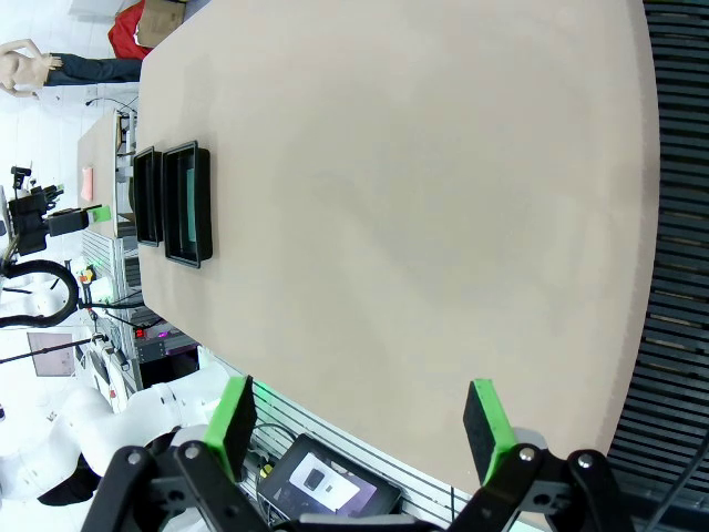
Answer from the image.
Find which of the spot at (689,306) and the spot at (257,206) lies farther from the camera.
[A] the spot at (689,306) [B] the spot at (257,206)
Answer: B
Quick one: depth of the spot at (67,74)?
[A] 53.0 inches [B] 80.9 inches
Answer: B
In this picture, how far from the camera is the spot at (422,194)?
[A] 19.9 inches [B] 48.3 inches [C] 31.0 inches [D] 12.7 inches
Answer: D
Taking depth into account, what's the distance between the spot at (67,74) and the spot at (568,403)?
[A] 129.3 inches [B] 60.4 inches
Answer: A
What's the range from the camera to the spot at (568,403)?
[A] 14.7 inches [B] 7.0 inches [C] 4.9 inches [D] 10.2 inches
Answer: D
Distance from camera to the spot at (447,463): does it exceed 7.5 inches?
[A] Yes [B] No
Answer: A
Is the spot at (82,173) less than 150 inches out from the lens?
[A] Yes [B] No
Answer: A
